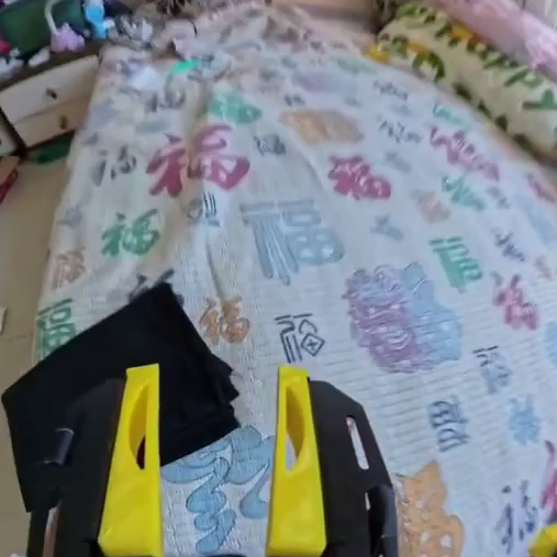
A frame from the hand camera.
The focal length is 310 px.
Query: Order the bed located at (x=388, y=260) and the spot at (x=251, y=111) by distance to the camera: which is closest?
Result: the bed located at (x=388, y=260)
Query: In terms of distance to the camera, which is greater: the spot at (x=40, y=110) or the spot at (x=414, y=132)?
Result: the spot at (x=40, y=110)
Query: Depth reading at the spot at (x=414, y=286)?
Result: 0.576 m
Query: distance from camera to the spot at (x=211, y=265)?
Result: 0.538 m
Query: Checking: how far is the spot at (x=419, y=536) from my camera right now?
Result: 0.347 m
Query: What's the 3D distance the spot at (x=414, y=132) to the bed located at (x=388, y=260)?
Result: 0.573 m
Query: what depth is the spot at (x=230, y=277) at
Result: 0.530 m
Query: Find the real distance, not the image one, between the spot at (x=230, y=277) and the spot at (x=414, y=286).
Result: 0.347 m
